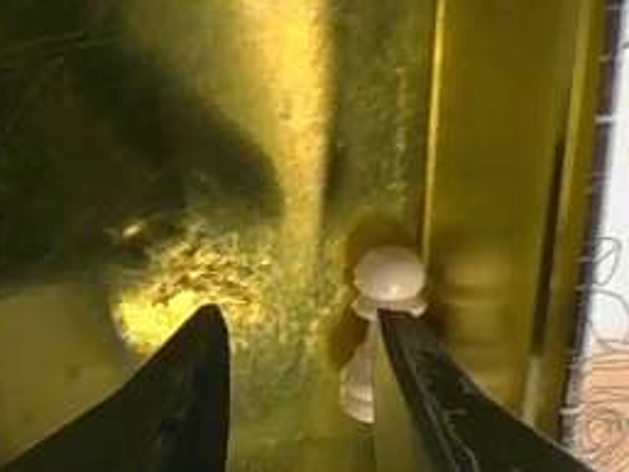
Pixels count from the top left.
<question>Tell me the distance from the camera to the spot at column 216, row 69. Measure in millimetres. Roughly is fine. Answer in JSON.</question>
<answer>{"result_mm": 159}</answer>
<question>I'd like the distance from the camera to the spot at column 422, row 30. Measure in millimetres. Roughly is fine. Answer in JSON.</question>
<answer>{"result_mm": 166}</answer>
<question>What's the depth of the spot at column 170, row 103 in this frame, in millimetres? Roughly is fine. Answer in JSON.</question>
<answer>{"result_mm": 159}</answer>
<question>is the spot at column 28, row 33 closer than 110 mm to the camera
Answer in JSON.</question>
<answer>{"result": false}</answer>
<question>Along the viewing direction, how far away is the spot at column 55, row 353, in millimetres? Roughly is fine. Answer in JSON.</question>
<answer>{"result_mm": 170}</answer>
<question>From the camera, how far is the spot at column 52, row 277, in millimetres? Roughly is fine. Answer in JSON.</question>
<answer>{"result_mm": 165}</answer>
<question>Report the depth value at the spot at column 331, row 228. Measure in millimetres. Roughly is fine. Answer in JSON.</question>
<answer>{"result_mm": 177}</answer>
